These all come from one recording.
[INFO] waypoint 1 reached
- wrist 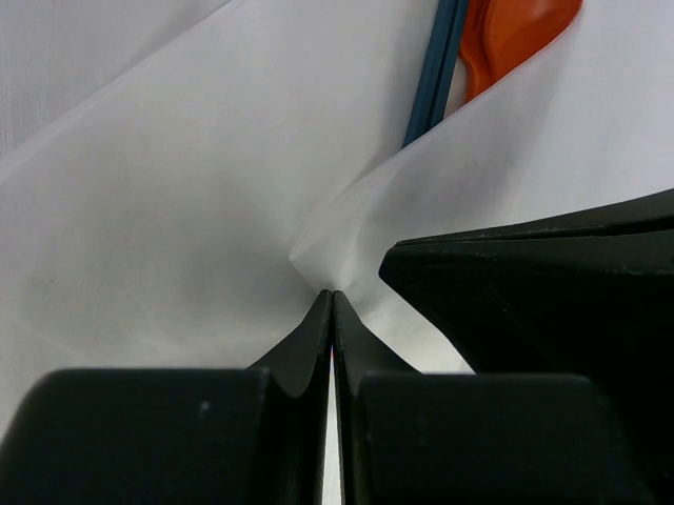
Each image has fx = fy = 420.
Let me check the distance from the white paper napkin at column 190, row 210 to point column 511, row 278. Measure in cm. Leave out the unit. 8.8
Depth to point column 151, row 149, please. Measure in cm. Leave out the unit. 10.9
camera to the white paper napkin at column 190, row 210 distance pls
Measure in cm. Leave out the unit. 11.9
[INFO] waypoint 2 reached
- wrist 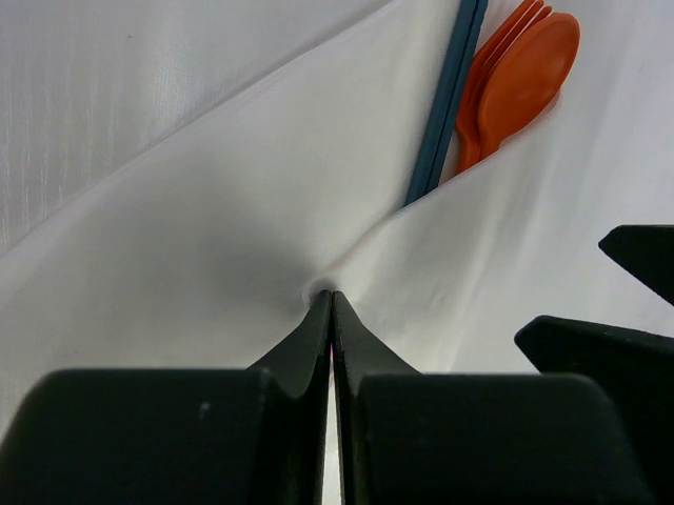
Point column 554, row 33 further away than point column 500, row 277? No.
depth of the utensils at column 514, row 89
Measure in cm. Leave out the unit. 15.0
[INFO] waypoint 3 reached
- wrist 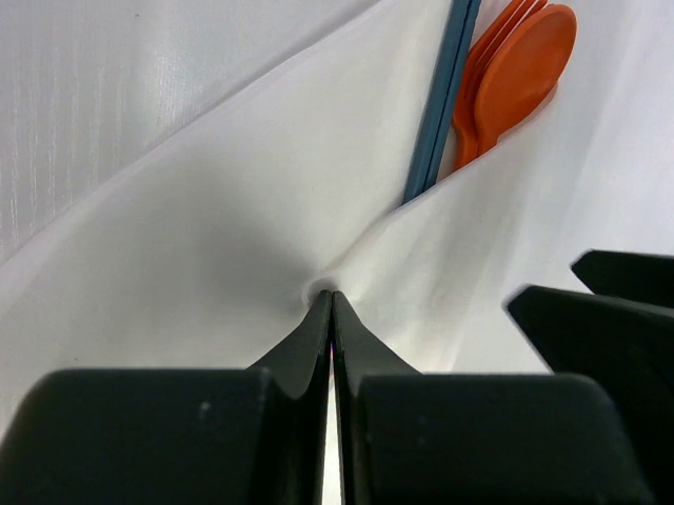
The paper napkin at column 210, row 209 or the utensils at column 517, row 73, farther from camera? utensils
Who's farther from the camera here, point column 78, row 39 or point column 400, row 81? point column 400, row 81
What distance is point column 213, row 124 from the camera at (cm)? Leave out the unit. 11.3
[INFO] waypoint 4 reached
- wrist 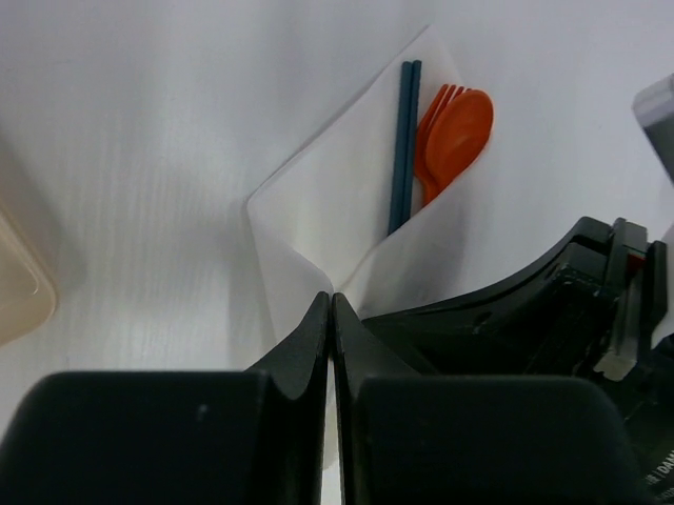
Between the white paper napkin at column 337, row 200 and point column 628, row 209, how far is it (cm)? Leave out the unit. 25.1
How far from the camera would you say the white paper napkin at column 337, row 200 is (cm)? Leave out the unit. 19.7
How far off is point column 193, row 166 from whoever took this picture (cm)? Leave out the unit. 16.7
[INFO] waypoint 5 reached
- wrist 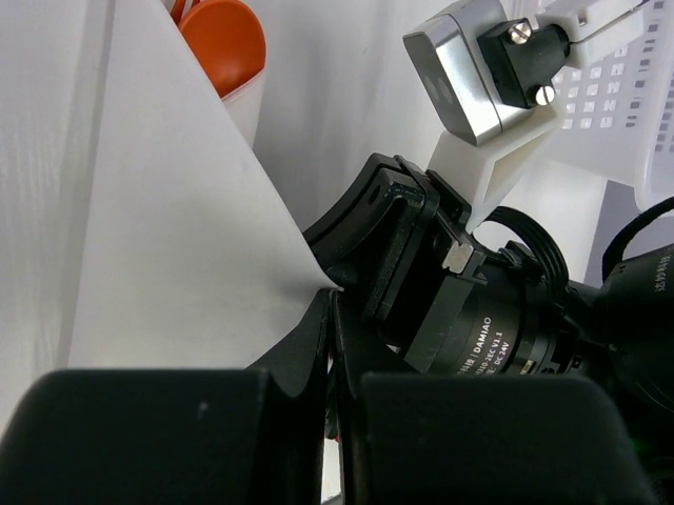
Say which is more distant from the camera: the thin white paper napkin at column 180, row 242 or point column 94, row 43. thin white paper napkin at column 180, row 242
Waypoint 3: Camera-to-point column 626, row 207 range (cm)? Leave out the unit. 26.0
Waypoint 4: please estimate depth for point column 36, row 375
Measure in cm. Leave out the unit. 15.9
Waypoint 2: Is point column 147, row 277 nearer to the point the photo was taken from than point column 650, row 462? No.
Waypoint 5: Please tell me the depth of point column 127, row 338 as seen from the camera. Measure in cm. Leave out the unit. 17.1
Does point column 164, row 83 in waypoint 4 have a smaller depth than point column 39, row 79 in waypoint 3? No.
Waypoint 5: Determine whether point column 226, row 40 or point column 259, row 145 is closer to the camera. point column 226, row 40
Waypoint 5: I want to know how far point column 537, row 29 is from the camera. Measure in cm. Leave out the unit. 11.5
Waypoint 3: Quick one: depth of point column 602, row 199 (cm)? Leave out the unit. 24.0
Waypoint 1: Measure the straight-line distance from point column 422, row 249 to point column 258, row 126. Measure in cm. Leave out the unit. 5.9
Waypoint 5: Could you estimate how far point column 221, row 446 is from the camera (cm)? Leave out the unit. 3.1
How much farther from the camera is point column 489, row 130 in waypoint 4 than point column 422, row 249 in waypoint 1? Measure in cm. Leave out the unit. 10.7
